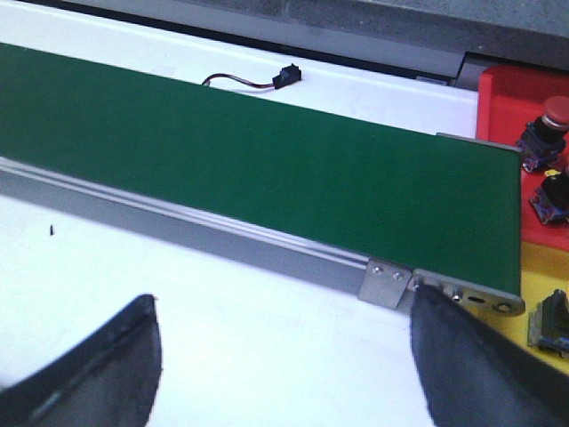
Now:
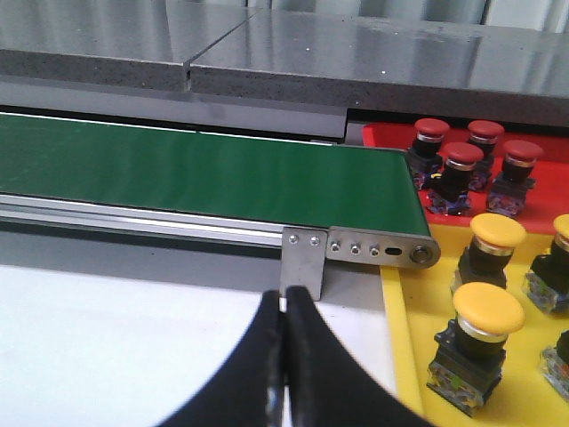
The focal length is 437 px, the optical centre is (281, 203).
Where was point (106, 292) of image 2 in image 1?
[206, 272]
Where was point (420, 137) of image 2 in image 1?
[545, 120]
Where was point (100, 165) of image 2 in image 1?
[201, 153]
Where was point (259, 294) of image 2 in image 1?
[338, 294]
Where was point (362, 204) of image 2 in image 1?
[454, 235]
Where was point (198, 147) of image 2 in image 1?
[293, 127]
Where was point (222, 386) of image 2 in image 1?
on the gripper
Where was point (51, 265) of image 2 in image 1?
[160, 234]
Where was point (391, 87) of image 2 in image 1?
[526, 35]
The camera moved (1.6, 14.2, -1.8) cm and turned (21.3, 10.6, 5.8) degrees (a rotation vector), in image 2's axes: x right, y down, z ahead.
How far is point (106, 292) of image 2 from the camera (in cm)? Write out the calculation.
Match in image 1: (206, 272)
Lens distortion: small
With the camera's turn undone = (206, 272) rotated by (-21.3, -10.6, -5.8) degrees = (118, 482)
Disparity in y = 482 - 292 = 190 px
Pixels from centre = 482 - 203 = 279 px
Depth = (focal length · move down - pixels from centre · move ahead) / disparity = (437 · 14.2 - 279 · (-1.8)) / 190 = (6205.4 - (-502.2)) / 190 = 6707.6 / 190 = 35.3 cm
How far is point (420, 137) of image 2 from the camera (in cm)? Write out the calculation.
Match in image 1: (545, 120)
Lens distortion: small
With the camera's turn undone = (545, 120) rotated by (-21.3, -10.6, -5.8) degrees = (442, 264)
Disparity in y = 264 - 137 = 127 px
Pixels from centre = 264 - 203 = 61 px
Depth = (focal length · move down - pixels from centre · move ahead) / disparity = (437 · 14.2 - 61 · (-1.8)) / 127 = (6205.4 - (-109.8)) / 127 = 6315.2 / 127 = 49.7 cm
